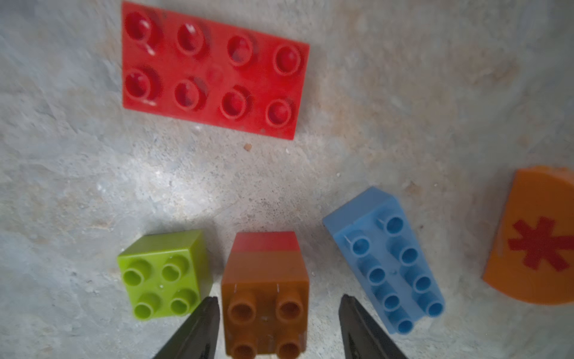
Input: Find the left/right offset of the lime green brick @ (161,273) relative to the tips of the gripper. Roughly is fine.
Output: 2 inches to the left
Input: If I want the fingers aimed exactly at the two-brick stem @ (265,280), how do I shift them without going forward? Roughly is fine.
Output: 0 inches to the left, 1 inch up
